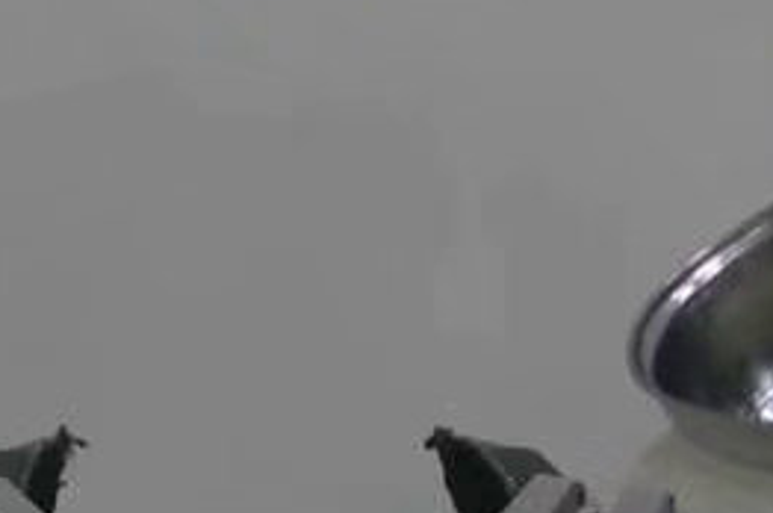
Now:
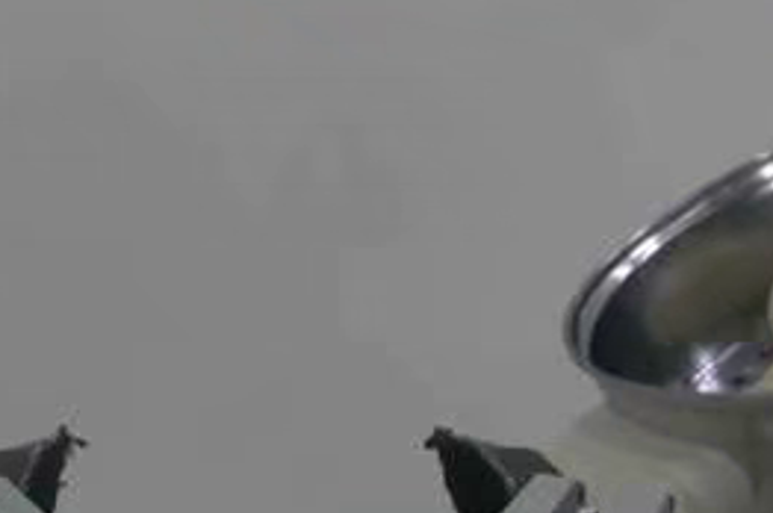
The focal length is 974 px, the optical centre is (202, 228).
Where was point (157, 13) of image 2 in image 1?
[203, 26]
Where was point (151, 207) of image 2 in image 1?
[195, 222]
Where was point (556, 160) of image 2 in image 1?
[606, 177]
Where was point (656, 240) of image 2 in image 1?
[719, 260]
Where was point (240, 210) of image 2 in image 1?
[284, 225]
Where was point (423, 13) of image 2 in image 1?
[472, 27]
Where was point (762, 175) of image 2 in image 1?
out of view
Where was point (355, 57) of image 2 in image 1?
[402, 71]
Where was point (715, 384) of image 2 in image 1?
out of view
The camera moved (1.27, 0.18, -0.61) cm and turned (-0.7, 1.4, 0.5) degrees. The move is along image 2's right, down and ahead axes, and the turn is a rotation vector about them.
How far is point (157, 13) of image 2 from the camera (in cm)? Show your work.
In image 1: (203, 26)
Lens distortion: small
Without the rotation = (203, 26) rotated by (0.7, -1.4, -0.5) degrees = (177, 14)
Parallax in x = 177 − 157 = 20 px
Pixels from centre = 177 − 202 = -25 px
Depth = (focal length × move right − pixels from centre × move ahead) ÷ parallax = (974 × 1.27 − (-25) × (-0.61)) ÷ 20 = (1236.98 − 15.25) ÷ 20 = 1221.73 ÷ 20 = 61.1 cm
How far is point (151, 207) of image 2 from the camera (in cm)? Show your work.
In image 1: (195, 222)
Lens distortion: small
Without the rotation = (195, 222) rotated by (0.7, -1.4, -0.5) degrees = (171, 210)
Parallax in x = 171 − 151 = 20 px
Pixels from centre = 171 − 202 = -31 px
Depth = (focal length × move right − pixels from centre × move ahead) ÷ parallax = (974 × 1.27 − (-31) × (-0.61)) ÷ 20 = (1236.98 − 18.91) ÷ 20 = 1218.07 ÷ 20 = 60.9 cm
